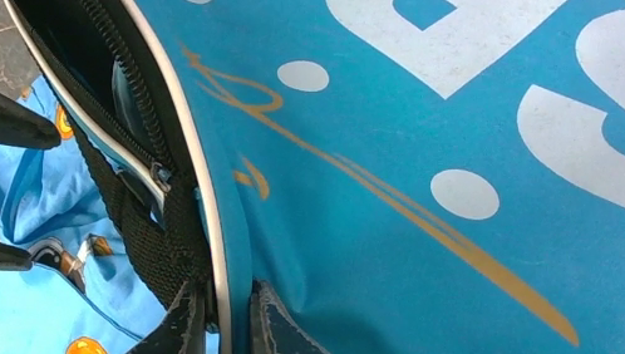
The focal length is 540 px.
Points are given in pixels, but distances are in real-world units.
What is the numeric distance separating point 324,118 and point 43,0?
0.095 m

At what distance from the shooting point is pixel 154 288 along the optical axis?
0.154 metres

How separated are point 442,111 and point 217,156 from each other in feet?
0.312

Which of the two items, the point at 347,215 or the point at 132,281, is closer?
the point at 347,215

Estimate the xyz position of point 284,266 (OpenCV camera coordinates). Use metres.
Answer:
(-0.008, 0.025, 0.150)

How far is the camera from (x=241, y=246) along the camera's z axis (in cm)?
13.2

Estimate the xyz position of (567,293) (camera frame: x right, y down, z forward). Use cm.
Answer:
(7.1, 3.3, 16.2)

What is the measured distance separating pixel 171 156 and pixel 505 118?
0.119 meters

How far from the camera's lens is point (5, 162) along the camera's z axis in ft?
1.223

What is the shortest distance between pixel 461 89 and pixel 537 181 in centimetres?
4.3

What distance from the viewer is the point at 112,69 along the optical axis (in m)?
0.147

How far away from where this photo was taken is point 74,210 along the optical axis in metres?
0.322

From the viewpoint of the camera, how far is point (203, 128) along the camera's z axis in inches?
5.19

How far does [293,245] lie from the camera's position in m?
0.156

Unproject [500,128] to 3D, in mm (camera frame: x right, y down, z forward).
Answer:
(62, -16, 195)

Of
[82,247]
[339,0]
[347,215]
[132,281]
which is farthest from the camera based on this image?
[82,247]

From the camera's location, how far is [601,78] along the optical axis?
0.689 feet

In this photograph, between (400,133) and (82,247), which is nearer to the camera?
(400,133)

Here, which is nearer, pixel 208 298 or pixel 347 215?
pixel 208 298

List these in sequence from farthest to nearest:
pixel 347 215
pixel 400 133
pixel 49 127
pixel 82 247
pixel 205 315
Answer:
pixel 82 247, pixel 400 133, pixel 347 215, pixel 49 127, pixel 205 315

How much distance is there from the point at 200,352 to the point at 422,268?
0.263 feet

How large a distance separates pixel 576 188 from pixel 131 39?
0.466 feet

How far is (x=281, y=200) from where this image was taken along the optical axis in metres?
0.164
